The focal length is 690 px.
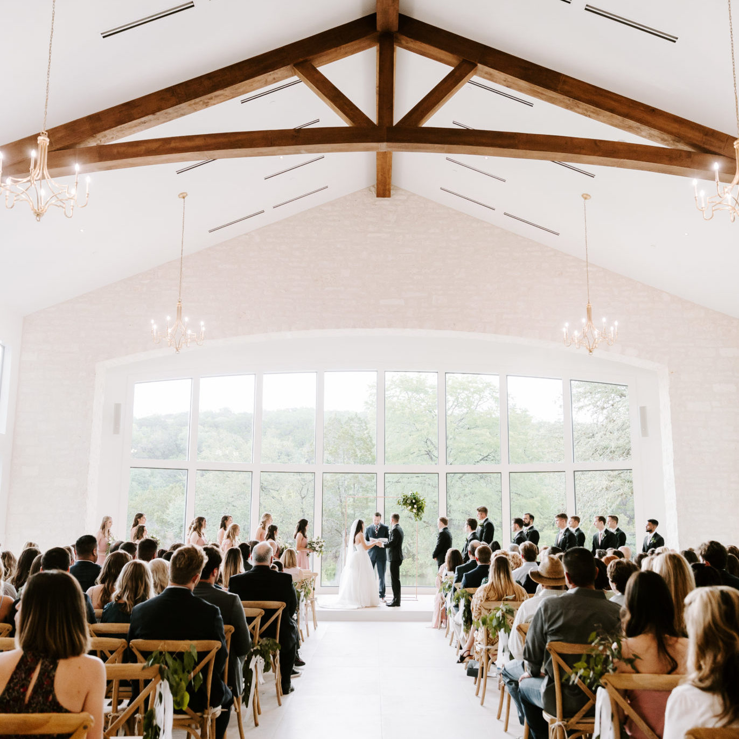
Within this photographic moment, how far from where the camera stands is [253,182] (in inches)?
386

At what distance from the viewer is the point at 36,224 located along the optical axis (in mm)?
8266

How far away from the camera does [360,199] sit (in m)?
11.4

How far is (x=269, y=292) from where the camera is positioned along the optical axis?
11.0m

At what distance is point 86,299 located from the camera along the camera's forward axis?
10734 millimetres

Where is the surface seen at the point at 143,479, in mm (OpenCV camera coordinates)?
(-3902, 1893, 11945)

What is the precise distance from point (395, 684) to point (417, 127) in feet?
17.5

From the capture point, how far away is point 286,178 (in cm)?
1010

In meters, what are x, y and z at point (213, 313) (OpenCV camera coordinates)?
(-2.46, -0.88, 10.91)

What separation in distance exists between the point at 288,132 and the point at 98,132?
1.85m

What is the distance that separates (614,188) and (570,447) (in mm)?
4984

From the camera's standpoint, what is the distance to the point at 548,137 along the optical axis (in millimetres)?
7125

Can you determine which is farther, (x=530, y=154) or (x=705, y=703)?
(x=530, y=154)

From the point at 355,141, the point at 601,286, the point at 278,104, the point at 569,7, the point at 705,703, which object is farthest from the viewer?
the point at 601,286

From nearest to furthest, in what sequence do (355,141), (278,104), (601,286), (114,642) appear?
(114,642)
(355,141)
(278,104)
(601,286)

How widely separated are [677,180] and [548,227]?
2692mm

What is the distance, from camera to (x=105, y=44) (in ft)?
19.8

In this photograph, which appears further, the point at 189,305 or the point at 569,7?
the point at 189,305

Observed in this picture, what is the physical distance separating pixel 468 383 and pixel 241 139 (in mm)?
6718

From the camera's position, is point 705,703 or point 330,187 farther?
point 330,187

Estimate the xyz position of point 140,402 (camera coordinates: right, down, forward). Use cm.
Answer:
(-404, 58, 1220)

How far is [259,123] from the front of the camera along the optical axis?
877 cm

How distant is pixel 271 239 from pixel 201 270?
4.03ft
